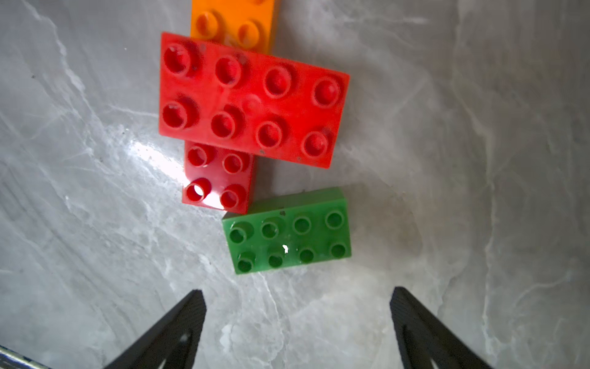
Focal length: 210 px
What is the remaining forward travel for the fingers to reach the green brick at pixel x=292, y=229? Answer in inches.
0.9 in along the approach axis.
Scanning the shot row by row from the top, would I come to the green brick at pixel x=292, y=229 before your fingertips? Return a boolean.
True.
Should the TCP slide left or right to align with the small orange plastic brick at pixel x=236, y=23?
Left.
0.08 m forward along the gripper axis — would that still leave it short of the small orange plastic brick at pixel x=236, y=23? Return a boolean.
false
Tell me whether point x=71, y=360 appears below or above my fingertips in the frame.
Point x=71, y=360 appears below the fingertips in the frame.
